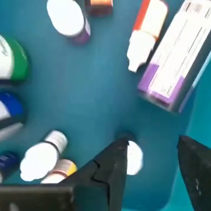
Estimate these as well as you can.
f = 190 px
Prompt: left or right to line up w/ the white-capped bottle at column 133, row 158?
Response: left

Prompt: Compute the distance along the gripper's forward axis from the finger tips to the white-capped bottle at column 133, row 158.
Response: 9 mm

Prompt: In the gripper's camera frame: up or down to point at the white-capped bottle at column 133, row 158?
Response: down

